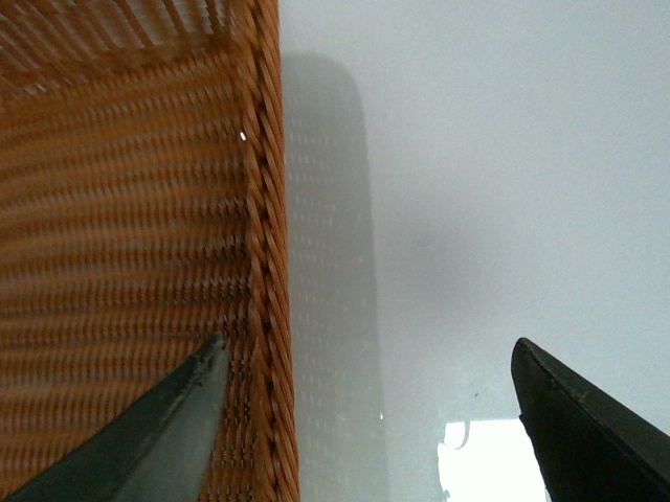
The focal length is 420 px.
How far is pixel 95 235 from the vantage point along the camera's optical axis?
0.803ft

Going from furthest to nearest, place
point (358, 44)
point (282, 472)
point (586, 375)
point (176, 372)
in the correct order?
point (358, 44), point (586, 375), point (282, 472), point (176, 372)

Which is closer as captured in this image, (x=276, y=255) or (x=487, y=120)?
(x=276, y=255)

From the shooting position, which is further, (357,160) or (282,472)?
(357,160)

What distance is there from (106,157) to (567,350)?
298 millimetres

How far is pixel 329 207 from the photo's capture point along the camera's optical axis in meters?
0.27

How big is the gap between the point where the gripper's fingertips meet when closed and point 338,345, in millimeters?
155

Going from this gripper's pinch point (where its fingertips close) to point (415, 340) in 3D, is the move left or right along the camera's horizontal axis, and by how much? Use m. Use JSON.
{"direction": "right", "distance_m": 0.040}

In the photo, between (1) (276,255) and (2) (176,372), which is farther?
(1) (276,255)

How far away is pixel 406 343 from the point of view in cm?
24.9

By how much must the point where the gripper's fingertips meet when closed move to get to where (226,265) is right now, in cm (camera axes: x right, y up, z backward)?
(-6.8, 1.7, -13.1)

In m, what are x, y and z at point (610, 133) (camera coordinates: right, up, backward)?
(0.177, 0.079, -0.265)

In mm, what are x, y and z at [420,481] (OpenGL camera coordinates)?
(47, -125, -229)

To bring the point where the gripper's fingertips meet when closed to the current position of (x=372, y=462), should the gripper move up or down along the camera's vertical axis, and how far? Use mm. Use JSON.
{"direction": "down", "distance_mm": 95}

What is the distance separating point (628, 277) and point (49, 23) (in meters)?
0.36

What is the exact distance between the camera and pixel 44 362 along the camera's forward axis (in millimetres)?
237

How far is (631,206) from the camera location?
0.832ft

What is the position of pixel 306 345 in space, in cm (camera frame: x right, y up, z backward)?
(-1.7, -5.4, -25.0)

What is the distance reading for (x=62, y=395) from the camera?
0.762 feet

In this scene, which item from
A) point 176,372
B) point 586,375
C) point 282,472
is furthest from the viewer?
point 586,375

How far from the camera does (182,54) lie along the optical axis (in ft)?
0.82

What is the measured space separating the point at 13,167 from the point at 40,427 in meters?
0.16

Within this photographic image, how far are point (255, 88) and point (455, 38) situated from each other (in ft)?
0.62

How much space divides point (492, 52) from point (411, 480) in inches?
11.03

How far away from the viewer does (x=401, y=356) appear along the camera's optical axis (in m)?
0.25

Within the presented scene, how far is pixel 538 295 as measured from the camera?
24.8 cm

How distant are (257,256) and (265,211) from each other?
18 millimetres
